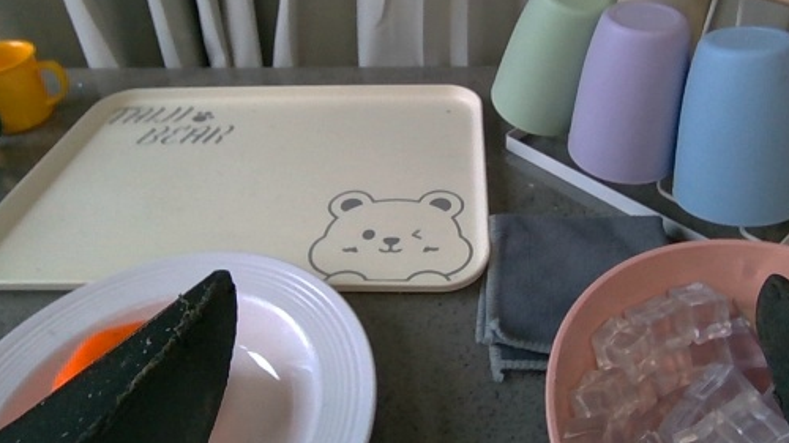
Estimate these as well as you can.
The correct sideways move for the gripper to avoid the rack near (x=542, y=152) is to the left.
For the tray near (x=355, y=183) to get to the grey cloth near (x=548, y=257), it must be dragged across the image to the right.
The horizontal direction the grey cloth near (x=548, y=257) must move in the image to reach the plate near (x=292, y=431) is left.
In image terms, the vertical direction the tray near (x=355, y=183) must move to reach the grey cloth near (x=548, y=257) is down.
Toward the plate near (x=292, y=431), the grey cloth near (x=548, y=257) must move in the image in this vertical direction: down.
Vertical direction of the rack near (x=542, y=152) from the grey cloth near (x=548, y=257) in the frame: up
